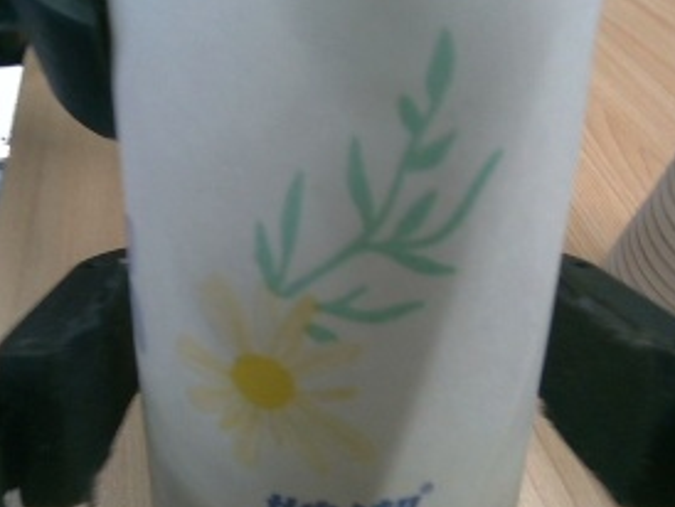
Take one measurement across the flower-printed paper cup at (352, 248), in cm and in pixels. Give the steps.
True size ≈ 5.2 cm
Opposite edges: (131, 248), (560, 248)
Apparent size = 560 - 131 = 429 px
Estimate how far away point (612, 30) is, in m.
0.358
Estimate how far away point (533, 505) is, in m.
0.171
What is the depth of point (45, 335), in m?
0.068
